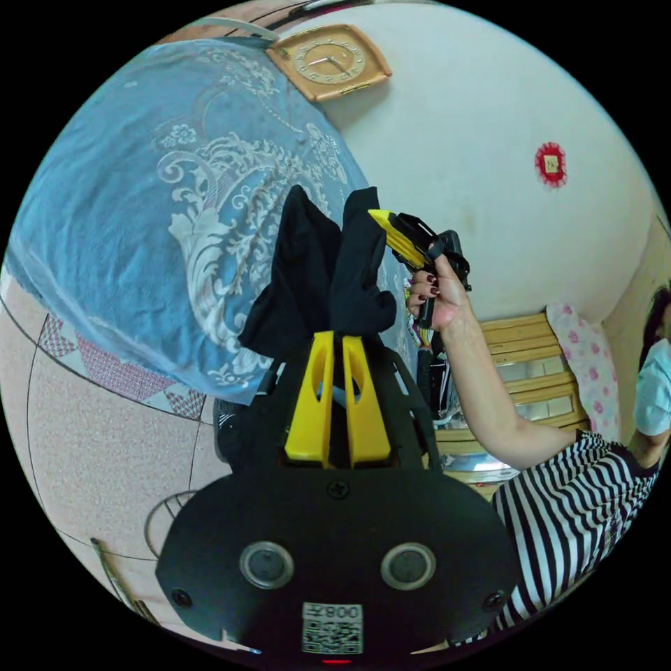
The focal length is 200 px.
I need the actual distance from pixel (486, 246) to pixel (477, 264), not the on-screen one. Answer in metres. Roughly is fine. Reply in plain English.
The Euclidean distance from pixel (486, 246) to pixel (477, 264) measures 0.16 metres.
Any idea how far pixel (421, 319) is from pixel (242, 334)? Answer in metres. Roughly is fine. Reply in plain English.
A straight line from pixel (421, 319) to pixel (242, 334) would be 0.23 metres long.
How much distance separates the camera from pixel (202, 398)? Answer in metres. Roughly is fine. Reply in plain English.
The depth of pixel (202, 398) is 0.54 metres.
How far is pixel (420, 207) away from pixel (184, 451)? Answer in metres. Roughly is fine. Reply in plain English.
A straight line from pixel (420, 207) to pixel (184, 451) would be 1.41 metres long.
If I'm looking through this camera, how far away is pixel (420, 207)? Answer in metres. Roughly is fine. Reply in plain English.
The distance from the camera to pixel (420, 207) comes out to 0.81 metres.
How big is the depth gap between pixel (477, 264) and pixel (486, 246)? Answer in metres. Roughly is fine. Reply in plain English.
Along the optical axis, pixel (477, 264) is offset behind pixel (486, 246) by 0.14 metres.
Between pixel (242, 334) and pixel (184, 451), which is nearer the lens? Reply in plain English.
When pixel (184, 451) and pixel (242, 334) are compared by distance to the camera, the closer is pixel (242, 334).
